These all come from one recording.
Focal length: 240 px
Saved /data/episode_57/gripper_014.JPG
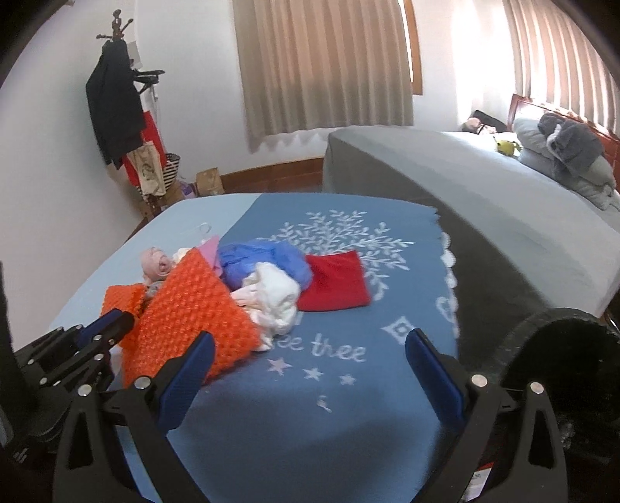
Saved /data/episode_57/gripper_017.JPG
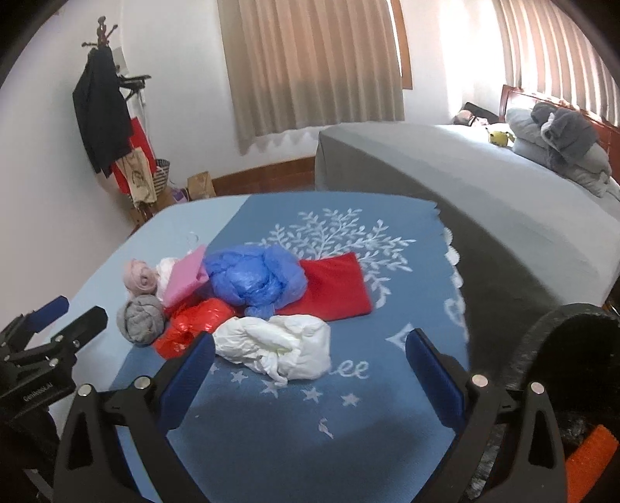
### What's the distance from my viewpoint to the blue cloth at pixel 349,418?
5.2 inches

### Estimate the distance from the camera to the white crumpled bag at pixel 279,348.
5.5 inches

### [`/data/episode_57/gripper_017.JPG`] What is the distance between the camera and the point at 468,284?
18.5 inches

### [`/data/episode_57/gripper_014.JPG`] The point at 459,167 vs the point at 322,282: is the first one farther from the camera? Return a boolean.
true

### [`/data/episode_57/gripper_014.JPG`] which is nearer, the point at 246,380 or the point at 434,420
the point at 434,420

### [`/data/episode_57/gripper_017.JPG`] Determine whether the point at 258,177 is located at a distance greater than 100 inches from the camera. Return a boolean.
false

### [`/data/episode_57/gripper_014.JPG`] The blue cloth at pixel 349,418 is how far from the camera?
5.5 inches

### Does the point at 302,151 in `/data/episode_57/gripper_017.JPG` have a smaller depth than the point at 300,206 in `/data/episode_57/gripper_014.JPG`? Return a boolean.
false

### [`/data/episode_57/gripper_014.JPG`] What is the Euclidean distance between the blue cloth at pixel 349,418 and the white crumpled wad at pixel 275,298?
4.1 inches

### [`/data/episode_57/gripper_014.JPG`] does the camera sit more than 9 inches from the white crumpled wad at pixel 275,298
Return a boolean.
false

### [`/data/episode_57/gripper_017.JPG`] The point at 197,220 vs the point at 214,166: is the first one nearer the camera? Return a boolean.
true

